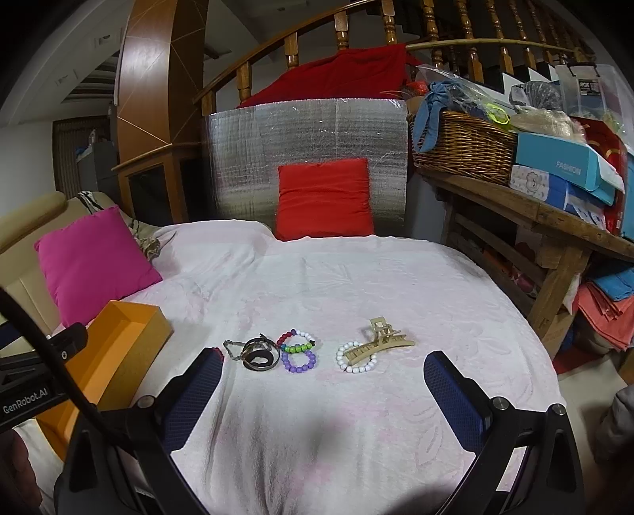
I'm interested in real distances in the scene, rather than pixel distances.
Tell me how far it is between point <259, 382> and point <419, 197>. 113.3 centimeters
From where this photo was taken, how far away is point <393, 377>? 33.0 centimeters
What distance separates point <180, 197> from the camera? 95.9 centimeters
